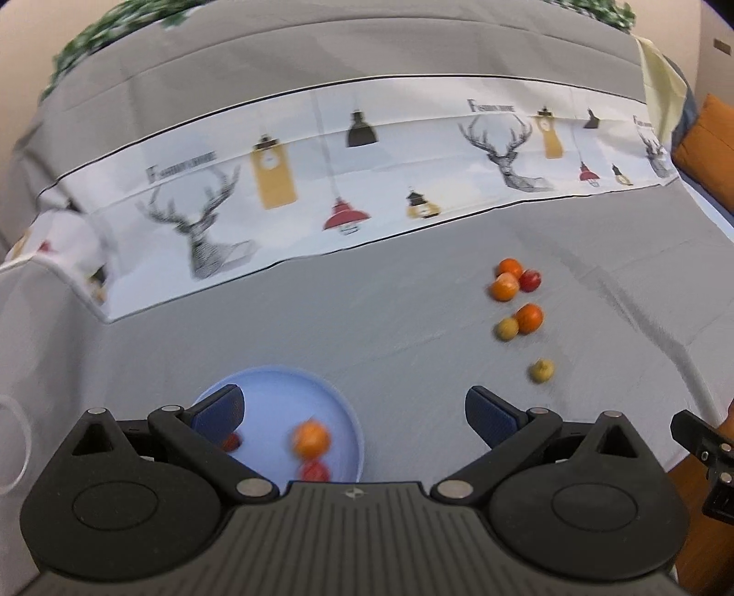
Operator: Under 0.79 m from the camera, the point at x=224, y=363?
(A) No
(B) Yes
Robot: B
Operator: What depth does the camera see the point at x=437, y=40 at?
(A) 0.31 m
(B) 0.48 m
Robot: B
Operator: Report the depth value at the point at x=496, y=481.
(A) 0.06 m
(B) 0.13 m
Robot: A
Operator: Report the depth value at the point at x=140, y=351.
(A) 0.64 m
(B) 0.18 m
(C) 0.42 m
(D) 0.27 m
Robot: C
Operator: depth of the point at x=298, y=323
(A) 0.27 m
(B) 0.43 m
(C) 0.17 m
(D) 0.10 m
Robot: B
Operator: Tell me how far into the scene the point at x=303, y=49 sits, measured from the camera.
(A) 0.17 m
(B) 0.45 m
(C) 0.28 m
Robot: B
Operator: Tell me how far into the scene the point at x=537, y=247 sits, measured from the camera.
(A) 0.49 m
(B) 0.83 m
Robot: A
